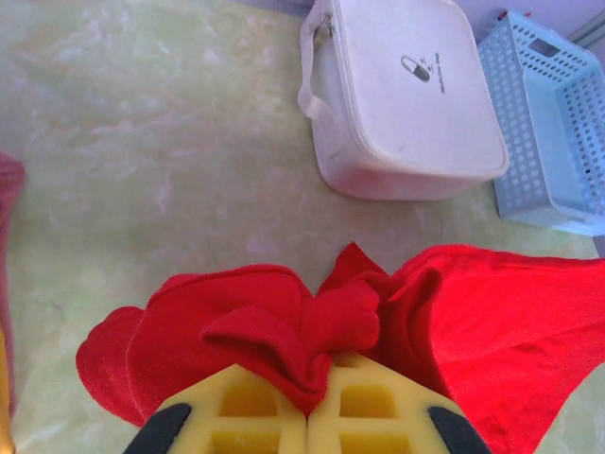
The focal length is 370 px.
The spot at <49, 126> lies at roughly 12.6in from the camera.
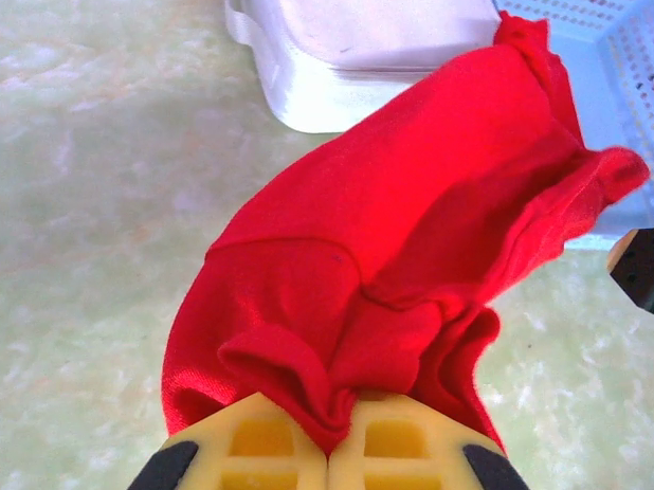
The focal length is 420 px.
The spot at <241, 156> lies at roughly 14.6in from the camera.
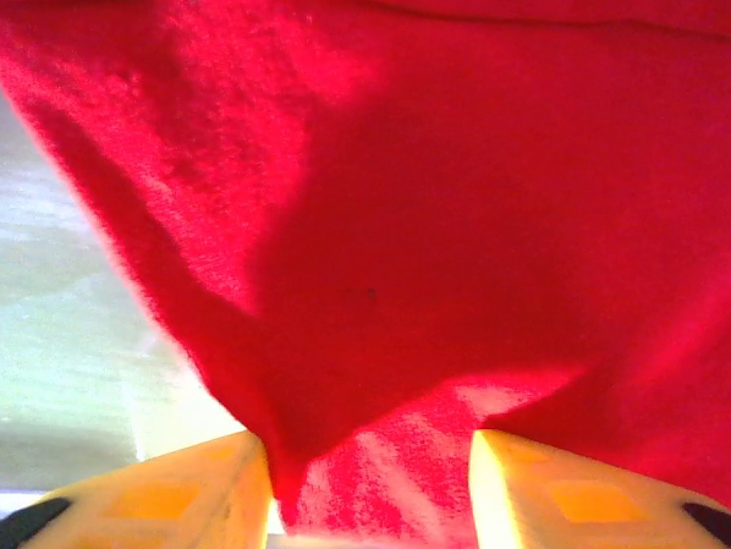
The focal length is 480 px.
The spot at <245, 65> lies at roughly 2.5in from the camera.
